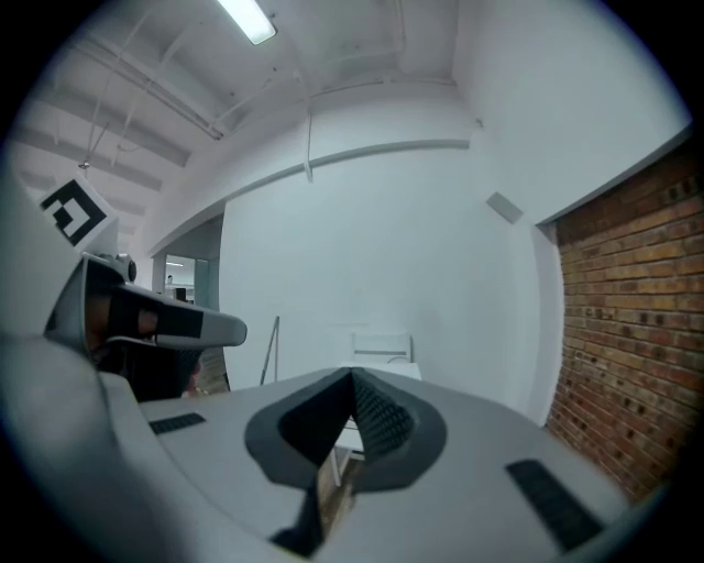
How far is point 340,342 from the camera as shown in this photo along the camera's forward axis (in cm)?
101.0

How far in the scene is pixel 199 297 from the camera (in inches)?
131.14

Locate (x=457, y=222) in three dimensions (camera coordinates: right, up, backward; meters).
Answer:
(0.631, 0.361, -0.876)

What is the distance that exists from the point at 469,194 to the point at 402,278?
71.4 cm

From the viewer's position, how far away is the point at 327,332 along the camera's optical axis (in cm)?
103.6

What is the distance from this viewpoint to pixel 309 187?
1.140 meters

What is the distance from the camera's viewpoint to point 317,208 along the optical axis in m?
1.110

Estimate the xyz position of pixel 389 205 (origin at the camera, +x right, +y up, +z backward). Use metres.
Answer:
(0.239, 0.491, -0.984)

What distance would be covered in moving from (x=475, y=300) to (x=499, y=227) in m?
0.495

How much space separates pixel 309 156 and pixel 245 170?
72.5cm

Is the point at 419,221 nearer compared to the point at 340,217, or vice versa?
the point at 419,221

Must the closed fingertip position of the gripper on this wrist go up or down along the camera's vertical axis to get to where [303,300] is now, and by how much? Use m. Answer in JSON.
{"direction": "down", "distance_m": 0.070}

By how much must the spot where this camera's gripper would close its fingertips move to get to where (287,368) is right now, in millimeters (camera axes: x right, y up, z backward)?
(-466, -582, -993)

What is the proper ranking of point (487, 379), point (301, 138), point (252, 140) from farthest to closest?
point (252, 140), point (301, 138), point (487, 379)

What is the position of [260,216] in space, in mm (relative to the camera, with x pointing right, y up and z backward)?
(-776, 561, -1247)

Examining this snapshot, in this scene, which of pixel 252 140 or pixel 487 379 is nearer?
pixel 487 379

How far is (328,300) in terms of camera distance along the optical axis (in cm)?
104.7

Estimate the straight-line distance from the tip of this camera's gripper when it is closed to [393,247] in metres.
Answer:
0.932

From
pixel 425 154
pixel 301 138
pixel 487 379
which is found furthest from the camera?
pixel 301 138

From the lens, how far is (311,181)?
44.85 inches

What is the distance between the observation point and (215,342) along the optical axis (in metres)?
0.104

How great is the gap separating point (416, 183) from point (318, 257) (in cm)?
81.2

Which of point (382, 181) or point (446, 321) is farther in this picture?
point (382, 181)

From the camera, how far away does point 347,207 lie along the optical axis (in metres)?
1.054

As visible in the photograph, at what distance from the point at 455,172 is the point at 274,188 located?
139.6 cm

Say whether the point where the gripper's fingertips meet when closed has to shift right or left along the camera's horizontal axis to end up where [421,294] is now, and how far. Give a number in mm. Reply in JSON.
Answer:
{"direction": "right", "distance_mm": 405}

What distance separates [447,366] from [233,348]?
166.5 centimetres
